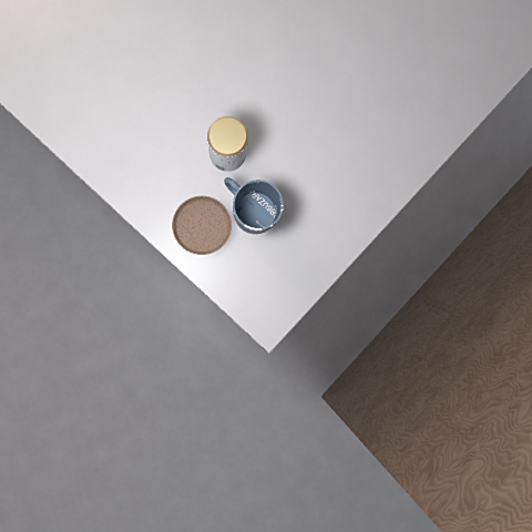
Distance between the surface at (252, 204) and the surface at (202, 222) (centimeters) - 9.4 centimetres
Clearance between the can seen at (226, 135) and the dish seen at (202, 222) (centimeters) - 5.3 centimetres
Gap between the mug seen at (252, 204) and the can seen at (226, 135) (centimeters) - 2.2 centimetres
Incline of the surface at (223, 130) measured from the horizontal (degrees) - 0°
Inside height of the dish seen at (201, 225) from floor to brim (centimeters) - 1.3 centimetres
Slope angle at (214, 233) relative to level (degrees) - 0°
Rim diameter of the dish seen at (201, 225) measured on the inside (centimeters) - 10.0 centimetres
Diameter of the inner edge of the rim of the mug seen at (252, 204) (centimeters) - 7.6 centimetres
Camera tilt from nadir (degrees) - 4°
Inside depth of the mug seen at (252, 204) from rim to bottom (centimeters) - 9.5 centimetres
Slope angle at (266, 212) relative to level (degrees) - 0°
